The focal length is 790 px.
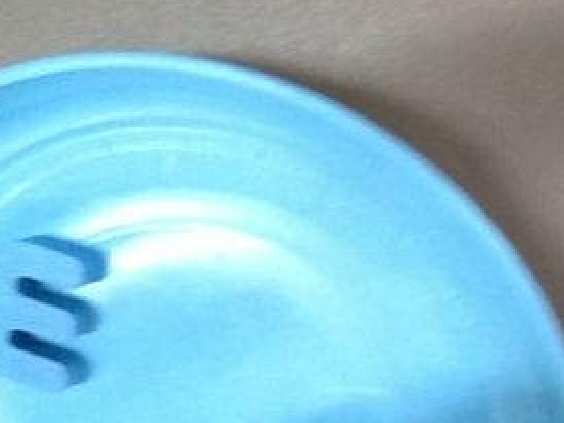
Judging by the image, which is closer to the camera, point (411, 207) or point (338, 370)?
point (411, 207)

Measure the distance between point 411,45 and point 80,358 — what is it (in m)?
0.113

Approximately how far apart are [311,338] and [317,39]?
0.070 metres

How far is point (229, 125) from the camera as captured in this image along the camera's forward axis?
0.183m

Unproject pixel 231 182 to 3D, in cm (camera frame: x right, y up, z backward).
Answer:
(-1.1, 0.6, -19.1)

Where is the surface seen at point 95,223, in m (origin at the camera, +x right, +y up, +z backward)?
(-0.044, -0.004, -0.203)

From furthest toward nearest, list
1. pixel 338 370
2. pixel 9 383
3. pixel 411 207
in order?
pixel 9 383, pixel 338 370, pixel 411 207

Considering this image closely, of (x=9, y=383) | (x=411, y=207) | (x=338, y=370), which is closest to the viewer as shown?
(x=411, y=207)

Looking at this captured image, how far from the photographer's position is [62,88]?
0.182m

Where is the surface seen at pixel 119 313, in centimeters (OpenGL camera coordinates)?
(-3.9, -2.6, -20.6)

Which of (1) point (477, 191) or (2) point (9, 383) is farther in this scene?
(2) point (9, 383)

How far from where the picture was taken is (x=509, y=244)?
0.591 feet

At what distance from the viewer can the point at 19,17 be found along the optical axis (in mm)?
204

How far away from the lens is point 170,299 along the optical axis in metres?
0.202

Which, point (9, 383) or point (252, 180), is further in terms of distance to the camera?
point (9, 383)

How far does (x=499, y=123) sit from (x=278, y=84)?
0.052 metres

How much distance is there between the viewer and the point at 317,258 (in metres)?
0.189

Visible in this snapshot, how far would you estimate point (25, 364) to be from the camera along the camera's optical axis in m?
0.208

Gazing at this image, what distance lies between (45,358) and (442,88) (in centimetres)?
11.7

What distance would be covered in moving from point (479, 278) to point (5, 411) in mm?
132

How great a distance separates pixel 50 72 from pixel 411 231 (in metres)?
0.082

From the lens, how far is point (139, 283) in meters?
0.203

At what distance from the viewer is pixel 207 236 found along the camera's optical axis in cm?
19.6
